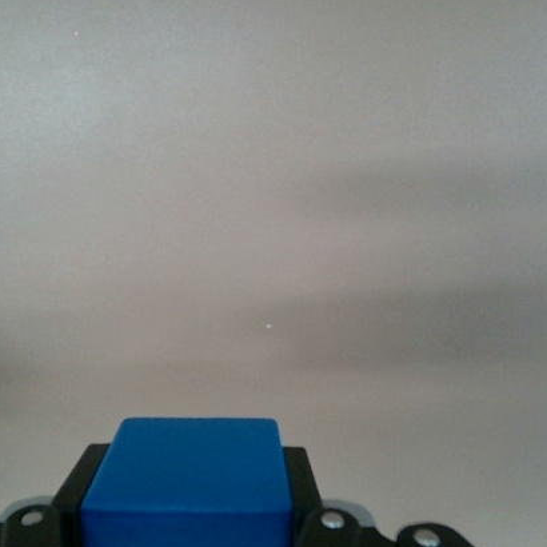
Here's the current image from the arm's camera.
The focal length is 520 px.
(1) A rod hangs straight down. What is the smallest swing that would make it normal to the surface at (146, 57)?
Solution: 0°.
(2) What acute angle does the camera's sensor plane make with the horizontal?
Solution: 16°.
